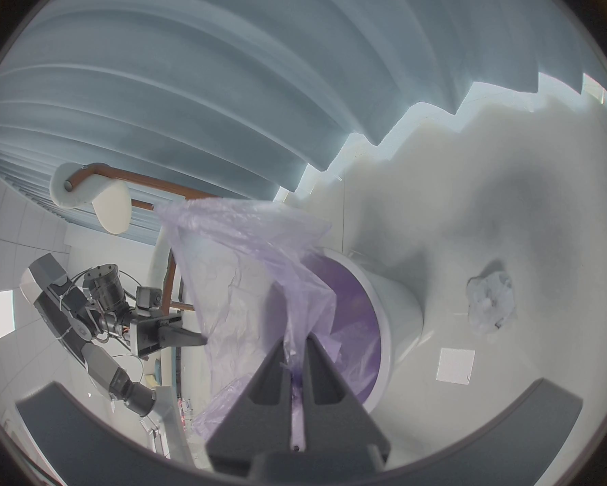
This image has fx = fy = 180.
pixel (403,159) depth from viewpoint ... 0.384 metres
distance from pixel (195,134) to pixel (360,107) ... 0.453 metres
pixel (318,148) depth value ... 0.496 metres
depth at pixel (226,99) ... 0.318 metres
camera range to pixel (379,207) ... 0.417 metres
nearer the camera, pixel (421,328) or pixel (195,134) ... pixel (421,328)
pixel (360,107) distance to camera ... 0.331 metres
